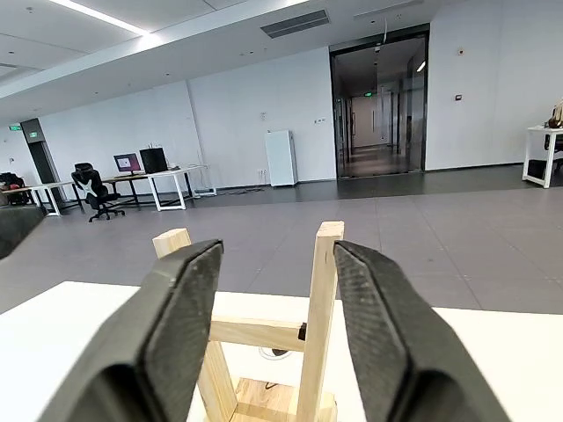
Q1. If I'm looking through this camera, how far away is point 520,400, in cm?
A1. It's 29.3 centimetres away.

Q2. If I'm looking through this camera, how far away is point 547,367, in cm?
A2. It's 32.4 centimetres away.

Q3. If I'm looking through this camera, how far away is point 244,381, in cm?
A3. It's 31.5 centimetres away.

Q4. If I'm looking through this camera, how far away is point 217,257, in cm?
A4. It's 9.3 centimetres away.

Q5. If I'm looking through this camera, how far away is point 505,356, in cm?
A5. It's 34.9 centimetres away.

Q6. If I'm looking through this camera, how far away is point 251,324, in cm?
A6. It's 21.8 centimetres away.

